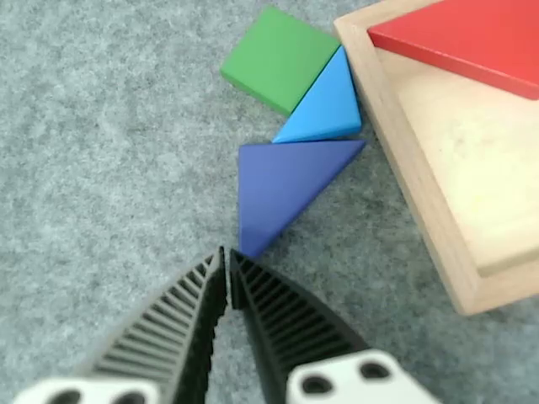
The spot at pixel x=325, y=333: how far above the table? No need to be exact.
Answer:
2 inches
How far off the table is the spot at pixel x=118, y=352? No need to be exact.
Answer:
2 inches
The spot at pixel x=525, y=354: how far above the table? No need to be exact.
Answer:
0 inches
